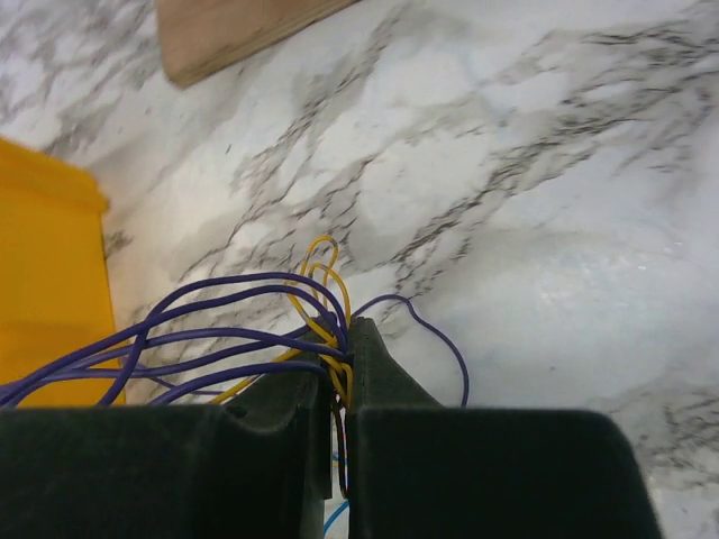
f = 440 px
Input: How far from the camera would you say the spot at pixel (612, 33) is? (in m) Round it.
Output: 0.18 meters or so.
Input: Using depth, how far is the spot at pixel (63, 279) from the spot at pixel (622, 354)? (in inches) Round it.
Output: Somewhere around 10 inches.
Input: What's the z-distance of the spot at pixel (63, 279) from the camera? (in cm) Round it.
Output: 23 centimeters.
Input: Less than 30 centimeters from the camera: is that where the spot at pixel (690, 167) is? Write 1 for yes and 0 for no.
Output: 1
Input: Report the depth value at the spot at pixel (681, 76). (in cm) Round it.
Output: About 17 centimeters from the camera.
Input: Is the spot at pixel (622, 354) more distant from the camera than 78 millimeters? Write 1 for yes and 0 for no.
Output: 1
